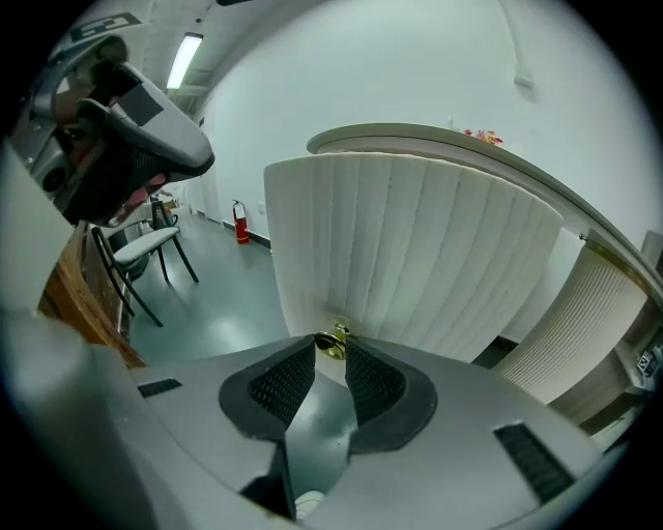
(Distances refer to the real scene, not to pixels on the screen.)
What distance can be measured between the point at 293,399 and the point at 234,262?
1464 millimetres

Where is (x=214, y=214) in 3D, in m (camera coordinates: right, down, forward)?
(-1.985, -0.823, 2.262)

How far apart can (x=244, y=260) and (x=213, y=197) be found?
1.647 metres

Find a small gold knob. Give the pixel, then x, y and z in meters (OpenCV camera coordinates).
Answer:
(332, 340), at (0.001, 0.058, 0.109)

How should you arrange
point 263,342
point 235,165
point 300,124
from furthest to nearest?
1. point 235,165
2. point 300,124
3. point 263,342

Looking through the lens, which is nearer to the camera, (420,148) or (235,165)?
(420,148)

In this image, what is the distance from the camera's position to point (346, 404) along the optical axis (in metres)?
0.434

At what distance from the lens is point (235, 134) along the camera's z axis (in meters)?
1.218

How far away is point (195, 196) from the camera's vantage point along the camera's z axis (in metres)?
2.777

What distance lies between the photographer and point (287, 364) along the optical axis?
0.079m

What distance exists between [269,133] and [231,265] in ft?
3.758

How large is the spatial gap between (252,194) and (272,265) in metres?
0.779

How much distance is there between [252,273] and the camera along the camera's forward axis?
1151 millimetres

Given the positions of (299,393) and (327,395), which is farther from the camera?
(327,395)

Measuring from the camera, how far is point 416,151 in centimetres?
14.6

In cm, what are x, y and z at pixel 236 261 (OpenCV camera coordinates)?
(-85.5, -1.3, 129.7)

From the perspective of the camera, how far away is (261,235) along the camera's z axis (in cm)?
155.2

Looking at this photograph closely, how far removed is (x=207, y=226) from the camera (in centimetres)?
220.4
